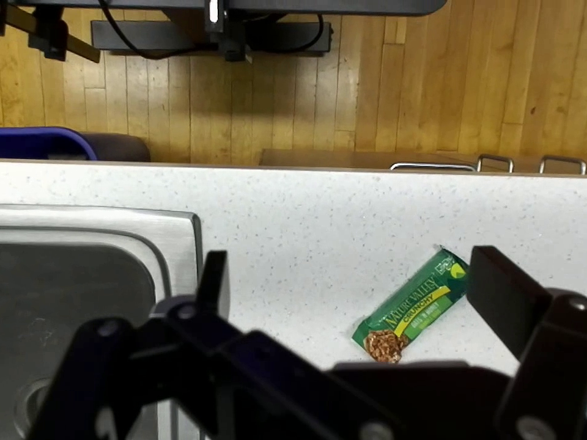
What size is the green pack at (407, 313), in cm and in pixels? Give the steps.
Actual size ≈ 12.5 cm
Edge pixels: (369, 352), (461, 259)
Size in the image = √((461 - 369)² + (352 - 259)²) = 131 px
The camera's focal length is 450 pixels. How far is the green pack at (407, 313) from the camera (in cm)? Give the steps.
Distance from the camera = focal length · actual size / size in the image = 450 · 12.5 / 131 = 42.9 cm
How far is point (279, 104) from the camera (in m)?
1.259
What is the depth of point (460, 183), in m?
0.419
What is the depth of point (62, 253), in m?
0.566
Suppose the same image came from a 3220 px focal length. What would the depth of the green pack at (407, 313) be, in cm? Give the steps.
Distance from the camera = focal length · actual size / size in the image = 3220 · 12.5 / 131 = 307.3 cm
